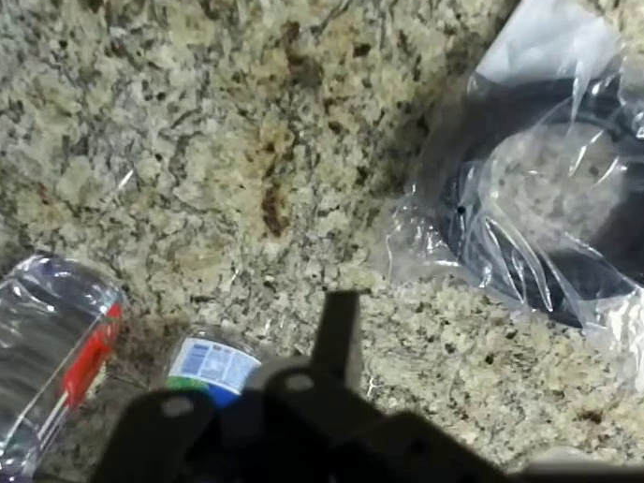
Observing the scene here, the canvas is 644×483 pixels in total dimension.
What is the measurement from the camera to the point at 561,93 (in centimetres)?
29.4

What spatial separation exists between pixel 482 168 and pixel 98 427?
330 mm

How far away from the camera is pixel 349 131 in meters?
0.340

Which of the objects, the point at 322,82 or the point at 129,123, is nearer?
the point at 322,82

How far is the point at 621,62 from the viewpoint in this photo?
11.39 inches

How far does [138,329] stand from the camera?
1.437 feet

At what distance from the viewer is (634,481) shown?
0.291 feet

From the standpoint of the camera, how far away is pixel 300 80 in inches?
12.99

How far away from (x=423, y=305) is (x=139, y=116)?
0.592 ft

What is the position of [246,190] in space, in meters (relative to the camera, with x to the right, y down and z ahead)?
(-0.038, -0.027, 0.369)

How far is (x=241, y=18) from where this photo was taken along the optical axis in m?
0.319

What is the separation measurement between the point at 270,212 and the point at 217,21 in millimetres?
101

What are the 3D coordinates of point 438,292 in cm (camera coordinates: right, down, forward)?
(6.6, 2.9, 38.5)

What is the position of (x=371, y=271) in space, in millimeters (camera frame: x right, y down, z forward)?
(28, 17, 384)

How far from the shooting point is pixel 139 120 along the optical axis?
35.8 centimetres

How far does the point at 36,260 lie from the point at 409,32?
0.806 ft

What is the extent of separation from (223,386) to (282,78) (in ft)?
0.548

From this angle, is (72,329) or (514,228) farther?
(72,329)

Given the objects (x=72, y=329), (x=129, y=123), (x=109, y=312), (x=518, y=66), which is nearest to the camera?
(x=518, y=66)

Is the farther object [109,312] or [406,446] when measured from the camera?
[109,312]

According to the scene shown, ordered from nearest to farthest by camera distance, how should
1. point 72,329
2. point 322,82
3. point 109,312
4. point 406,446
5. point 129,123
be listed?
point 406,446 < point 322,82 < point 129,123 < point 72,329 < point 109,312

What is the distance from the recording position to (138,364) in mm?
455

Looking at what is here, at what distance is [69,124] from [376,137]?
0.154m
